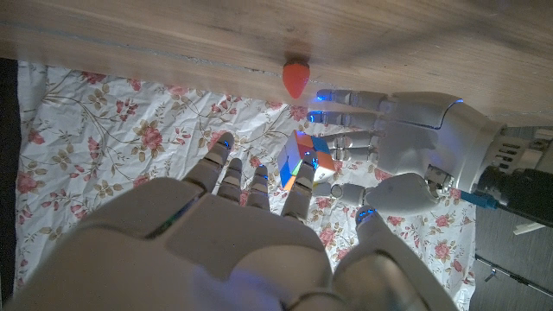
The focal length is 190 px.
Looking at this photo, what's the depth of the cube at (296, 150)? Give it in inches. 8.7 in
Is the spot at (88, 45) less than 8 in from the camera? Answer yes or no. No
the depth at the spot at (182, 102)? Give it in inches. 22.1 in
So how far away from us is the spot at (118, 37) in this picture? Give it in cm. 26.9 cm
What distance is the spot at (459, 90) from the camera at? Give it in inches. 13.1 in
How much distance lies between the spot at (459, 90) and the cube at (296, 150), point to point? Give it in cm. 32.5 cm
